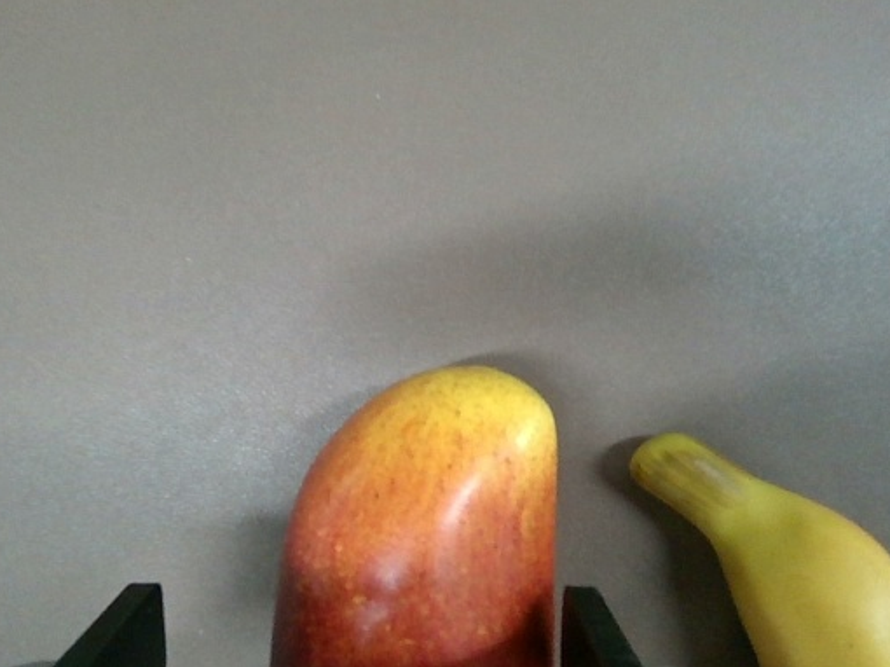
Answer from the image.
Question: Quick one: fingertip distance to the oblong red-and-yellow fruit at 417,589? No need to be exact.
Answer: 4 cm

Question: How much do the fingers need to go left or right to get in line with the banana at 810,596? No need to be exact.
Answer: right 10 cm

